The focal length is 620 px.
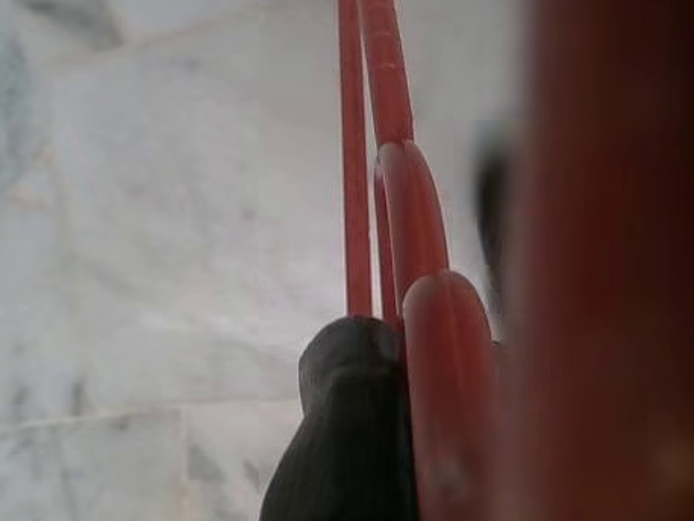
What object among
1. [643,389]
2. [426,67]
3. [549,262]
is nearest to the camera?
[643,389]

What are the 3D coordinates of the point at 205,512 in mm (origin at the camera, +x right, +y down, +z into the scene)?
(-168, 301, 723)

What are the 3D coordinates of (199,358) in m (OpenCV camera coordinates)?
(-0.164, 0.109, 0.684)

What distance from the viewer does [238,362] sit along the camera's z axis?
2.222 ft

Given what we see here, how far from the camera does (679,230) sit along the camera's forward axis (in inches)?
4.46

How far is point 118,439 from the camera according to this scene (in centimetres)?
72.1

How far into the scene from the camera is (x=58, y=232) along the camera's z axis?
68.1 cm

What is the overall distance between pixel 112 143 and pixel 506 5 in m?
0.413

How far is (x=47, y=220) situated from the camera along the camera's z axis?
68.0 cm

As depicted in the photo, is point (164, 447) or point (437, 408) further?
point (164, 447)

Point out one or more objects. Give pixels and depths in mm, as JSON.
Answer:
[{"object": "floor", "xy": [52, 230], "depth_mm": 682}]

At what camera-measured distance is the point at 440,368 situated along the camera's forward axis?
7.4 cm

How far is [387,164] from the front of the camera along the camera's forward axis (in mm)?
110

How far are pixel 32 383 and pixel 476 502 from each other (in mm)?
770

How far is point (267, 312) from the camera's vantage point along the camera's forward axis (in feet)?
2.167

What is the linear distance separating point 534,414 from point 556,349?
0.016m

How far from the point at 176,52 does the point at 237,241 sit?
0.196 metres

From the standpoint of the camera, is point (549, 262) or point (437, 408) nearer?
point (437, 408)
